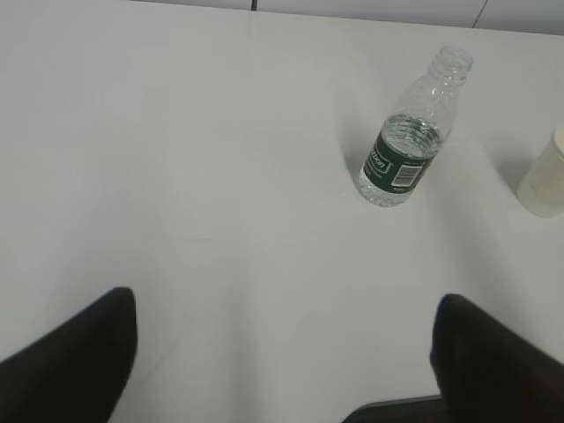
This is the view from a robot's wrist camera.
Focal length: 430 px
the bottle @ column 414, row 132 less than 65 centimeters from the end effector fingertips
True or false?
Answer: True.
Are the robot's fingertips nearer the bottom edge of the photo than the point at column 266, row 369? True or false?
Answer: False.
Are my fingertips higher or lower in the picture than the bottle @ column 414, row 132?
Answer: Lower.
